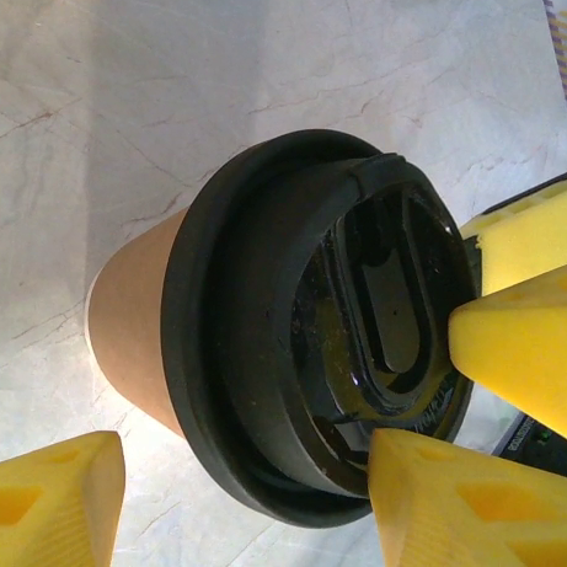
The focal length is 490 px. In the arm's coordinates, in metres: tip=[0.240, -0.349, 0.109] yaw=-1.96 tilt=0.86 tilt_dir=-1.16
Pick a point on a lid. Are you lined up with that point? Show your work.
Lid: pixel (322, 320)
Spot straight below the gripper: (244, 456)
Error right in the picture ≈ 0.009 m
Error up in the picture ≈ 0.025 m
Picture right, in the arm's axes = (cos(yaw), sin(yaw)) = (cos(-1.96), sin(-1.96)) = (-0.379, -0.925)
Picture up, in the arm's axes = (-sin(yaw), cos(yaw)) = (0.925, -0.379)
Move = error right × picture right + error up × picture up = 0.009 × (-0.379, -0.925) + 0.025 × (0.925, -0.379) = (0.020, -0.018) m
New position = tip + move = (0.240, -0.349) + (0.020, -0.018) = (0.260, -0.367) m
Distance to move = √(0.020² + (-0.018)²) = 0.027 m
Lined up (within 0.02 m)? 0.027 ≥ 0.02, so no
